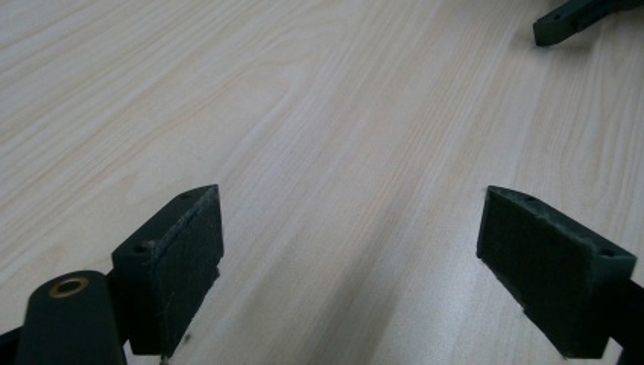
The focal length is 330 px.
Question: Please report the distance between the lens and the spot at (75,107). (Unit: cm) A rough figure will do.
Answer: 16 cm, roughly.

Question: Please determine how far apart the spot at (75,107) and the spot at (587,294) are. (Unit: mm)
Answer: They're about 208 mm apart.

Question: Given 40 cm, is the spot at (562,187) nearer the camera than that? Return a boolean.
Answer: True

